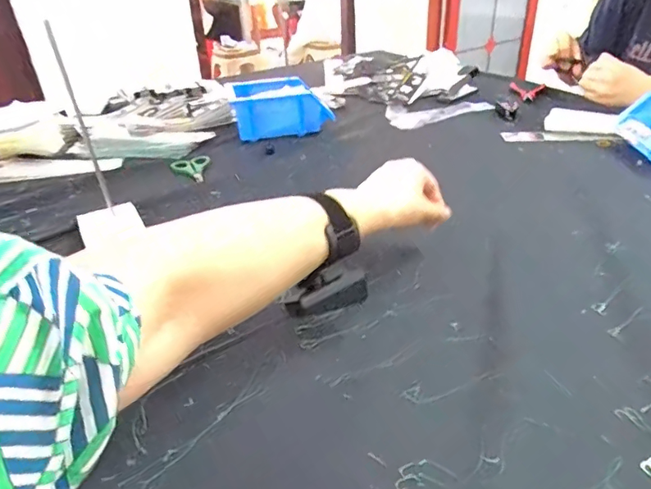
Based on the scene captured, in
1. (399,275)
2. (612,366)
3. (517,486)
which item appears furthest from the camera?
(399,275)

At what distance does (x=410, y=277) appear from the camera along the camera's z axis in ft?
1.688

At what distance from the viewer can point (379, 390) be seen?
38.9 centimetres

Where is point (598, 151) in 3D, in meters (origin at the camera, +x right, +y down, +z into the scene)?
(0.429, -0.146, 0.769)

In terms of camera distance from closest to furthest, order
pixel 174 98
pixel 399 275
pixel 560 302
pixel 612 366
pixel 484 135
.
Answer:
pixel 612 366, pixel 560 302, pixel 399 275, pixel 484 135, pixel 174 98

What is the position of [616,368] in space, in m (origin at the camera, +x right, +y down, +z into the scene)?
(0.233, 0.100, 0.393)

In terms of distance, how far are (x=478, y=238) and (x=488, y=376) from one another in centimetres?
23.3

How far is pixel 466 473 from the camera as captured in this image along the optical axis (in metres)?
0.321

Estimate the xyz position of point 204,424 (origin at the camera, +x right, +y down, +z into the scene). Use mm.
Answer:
(-91, 136, 370)

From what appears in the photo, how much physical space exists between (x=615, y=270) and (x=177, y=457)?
450 millimetres

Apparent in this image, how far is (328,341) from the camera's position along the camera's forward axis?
0.429m

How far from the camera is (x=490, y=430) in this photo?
1.137ft

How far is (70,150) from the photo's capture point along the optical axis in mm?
878

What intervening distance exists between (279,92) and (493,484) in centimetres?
75.3

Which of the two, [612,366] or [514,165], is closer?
[612,366]

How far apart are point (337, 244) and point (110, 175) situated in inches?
21.57

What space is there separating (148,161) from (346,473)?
658 millimetres

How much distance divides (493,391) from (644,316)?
18.4 centimetres

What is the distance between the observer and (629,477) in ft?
1.049

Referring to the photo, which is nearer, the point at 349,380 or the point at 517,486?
the point at 517,486

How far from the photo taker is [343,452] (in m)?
0.347

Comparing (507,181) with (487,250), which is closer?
(487,250)

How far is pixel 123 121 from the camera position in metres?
0.930
